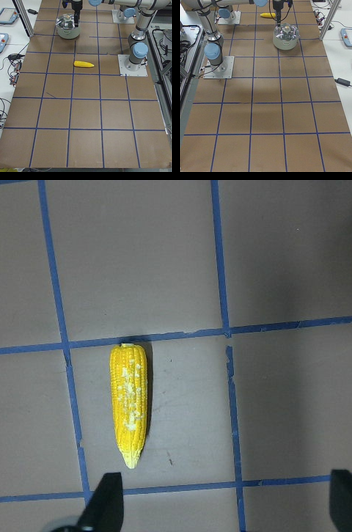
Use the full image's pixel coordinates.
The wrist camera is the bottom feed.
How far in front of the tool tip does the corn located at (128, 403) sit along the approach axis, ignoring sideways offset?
about 29.9 centimeters
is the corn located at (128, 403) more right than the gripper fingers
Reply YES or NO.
NO
